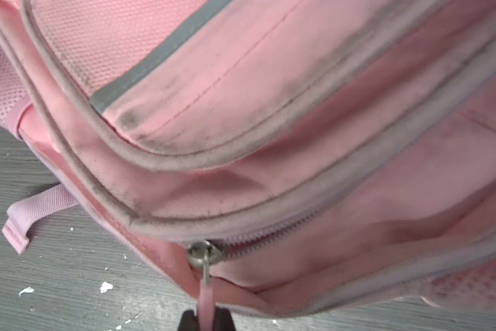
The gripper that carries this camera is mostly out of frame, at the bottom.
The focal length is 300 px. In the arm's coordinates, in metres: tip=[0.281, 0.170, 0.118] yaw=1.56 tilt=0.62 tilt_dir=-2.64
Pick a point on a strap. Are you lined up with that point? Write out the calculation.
Strap: at (54, 200)
Going straight down, the gripper lands at: (205, 322)
Gap right in the image ≈ -0.157 m
Gap up in the image ≈ 0.025 m
Image right, in the arm's axes = (cos(yaw), sin(yaw)) = (cos(1.56), sin(1.56)) = (0.011, 1.000)
Image up, in the arm's axes = (-sin(yaw), cos(yaw)) = (-1.000, 0.011)
Move = gap right × image right + gap up × image up = -0.157 × (0.011, 1.000) + 0.025 × (-1.000, 0.011) = (-0.027, -0.157) m
New position = tip + move = (0.281, 0.170) + (-0.027, -0.157) = (0.254, 0.013) m
Distance to move = √((-0.027)² + (-0.157)²) = 0.159 m
Lined up (within 0.02 m)? 0.159 ≥ 0.02, so no
